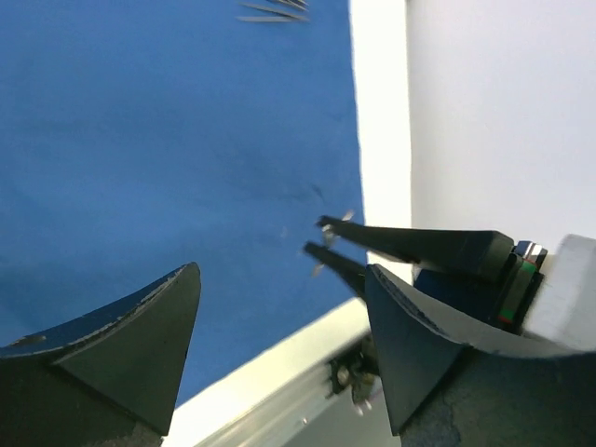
I need to know if pixel (471, 401) is closer than 1 inch to the camera. True or false?
False.
I need to know if pixel (218, 291) is closer than 20 inches to the camera. True or false?
True.
I need to know if pixel (182, 246) is closer than 7 inches to the camera. True or false?
False.
